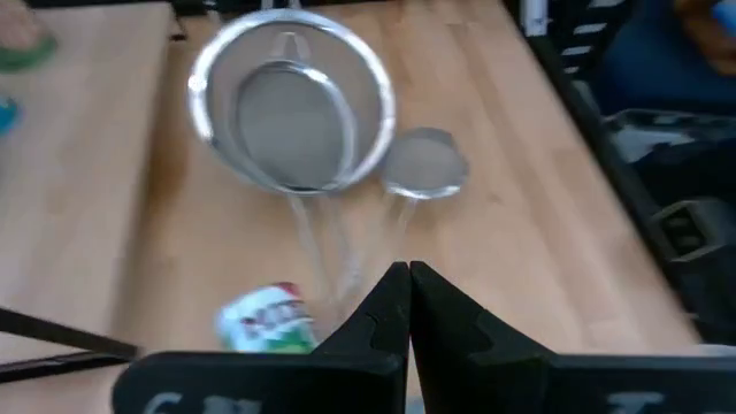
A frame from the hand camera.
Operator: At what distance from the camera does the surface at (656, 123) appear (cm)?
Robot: 91.9 cm
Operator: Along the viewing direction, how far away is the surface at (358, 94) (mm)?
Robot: 368 mm
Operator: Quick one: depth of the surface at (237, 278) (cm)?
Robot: 32.0 cm
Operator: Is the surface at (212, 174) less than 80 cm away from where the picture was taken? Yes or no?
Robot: yes
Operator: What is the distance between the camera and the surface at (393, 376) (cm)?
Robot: 3.5 cm
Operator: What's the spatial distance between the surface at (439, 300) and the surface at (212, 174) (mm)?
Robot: 348 mm
